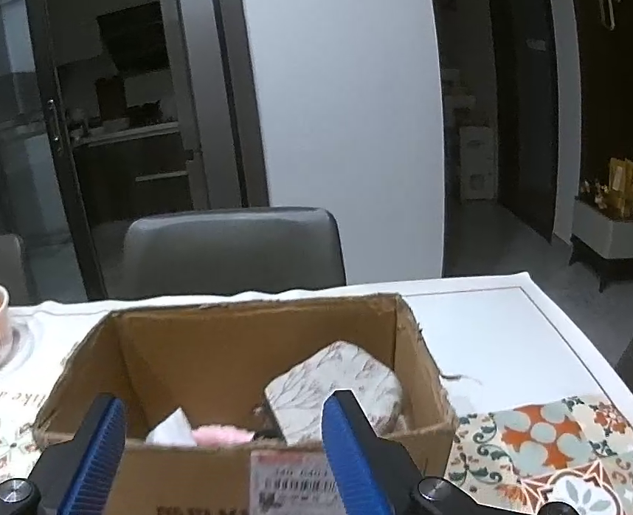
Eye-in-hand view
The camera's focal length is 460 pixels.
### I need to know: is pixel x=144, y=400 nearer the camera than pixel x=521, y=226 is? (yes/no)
yes

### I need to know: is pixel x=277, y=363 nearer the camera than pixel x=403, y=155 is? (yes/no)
yes

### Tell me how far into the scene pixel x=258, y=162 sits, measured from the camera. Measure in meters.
about 1.44 m

